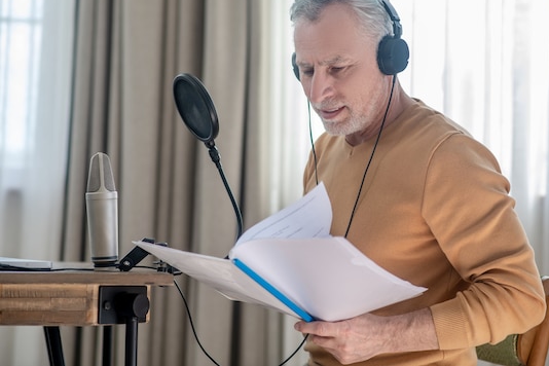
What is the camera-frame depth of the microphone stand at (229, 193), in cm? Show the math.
Edges: (211, 141), (242, 234)
True span across the view ≈ 17.7 cm
Span in the image = √((242 - 211)² + (234 - 141)²) = 98 px
Focal length ≈ 1330 px
Depth = focal length · true span / span in the image = 1330 · 17.7 / 98 = 240.2 cm
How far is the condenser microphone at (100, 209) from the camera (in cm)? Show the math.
Edges: (98, 152), (108, 266)
True span across the view ≈ 21.2 cm
Span in the image = √((108 - 98)² + (266 - 152)²) = 114 px
Depth = focal length · true span / span in the image = 1330 · 21.2 / 114 = 247.3 cm
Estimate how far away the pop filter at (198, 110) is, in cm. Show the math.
Edges: (178, 74), (213, 145)
True span across the view ≈ 14.3 cm
Span in the image = √((213 - 178)² + (145 - 74)²) = 79 px
Depth = focal length · true span / span in the image = 1330 · 14.3 / 79 = 240.7 cm
